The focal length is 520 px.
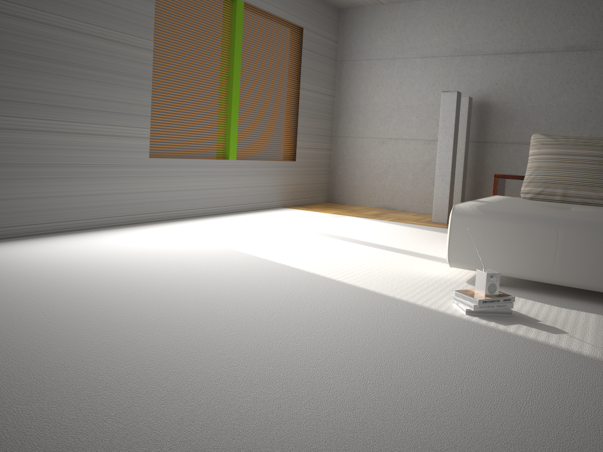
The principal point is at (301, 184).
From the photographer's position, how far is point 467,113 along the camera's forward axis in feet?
23.2

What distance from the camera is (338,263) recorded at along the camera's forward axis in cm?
392

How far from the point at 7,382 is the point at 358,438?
1.18 metres

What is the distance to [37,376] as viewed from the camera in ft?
5.91

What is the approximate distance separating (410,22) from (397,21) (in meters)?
0.22

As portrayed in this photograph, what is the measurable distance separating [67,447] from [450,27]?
24.1 ft

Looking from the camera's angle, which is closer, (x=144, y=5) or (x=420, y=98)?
(x=144, y=5)

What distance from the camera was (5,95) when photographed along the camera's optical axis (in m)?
4.00

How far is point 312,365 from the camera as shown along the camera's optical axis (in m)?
2.03

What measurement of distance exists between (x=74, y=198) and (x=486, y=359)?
3.72 m

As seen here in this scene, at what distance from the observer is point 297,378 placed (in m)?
1.91

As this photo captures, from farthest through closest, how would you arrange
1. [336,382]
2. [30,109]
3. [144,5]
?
[144,5]
[30,109]
[336,382]

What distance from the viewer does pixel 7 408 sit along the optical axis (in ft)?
5.19

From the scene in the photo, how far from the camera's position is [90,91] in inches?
182

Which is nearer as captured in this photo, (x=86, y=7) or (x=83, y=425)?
(x=83, y=425)

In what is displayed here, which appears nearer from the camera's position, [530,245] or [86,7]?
[530,245]

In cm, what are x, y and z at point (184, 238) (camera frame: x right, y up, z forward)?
(-103, -48, 457)

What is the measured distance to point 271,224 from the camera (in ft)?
18.8

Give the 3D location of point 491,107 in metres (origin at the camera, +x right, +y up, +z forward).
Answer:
(2.64, 1.06, 7.24)

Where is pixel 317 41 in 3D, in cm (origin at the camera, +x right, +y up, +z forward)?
(25, 217, 790)

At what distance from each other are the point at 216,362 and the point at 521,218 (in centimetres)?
225

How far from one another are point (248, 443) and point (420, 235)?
14.3ft

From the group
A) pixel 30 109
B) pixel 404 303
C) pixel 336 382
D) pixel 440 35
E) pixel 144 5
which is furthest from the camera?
pixel 440 35
